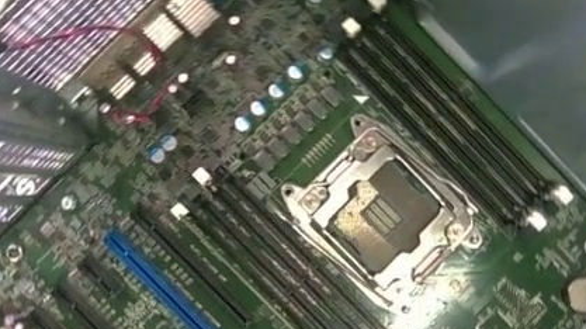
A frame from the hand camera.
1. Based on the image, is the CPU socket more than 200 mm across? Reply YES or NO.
NO
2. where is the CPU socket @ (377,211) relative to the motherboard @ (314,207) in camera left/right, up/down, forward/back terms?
right 37 mm, then down 3 mm, then forward 5 mm
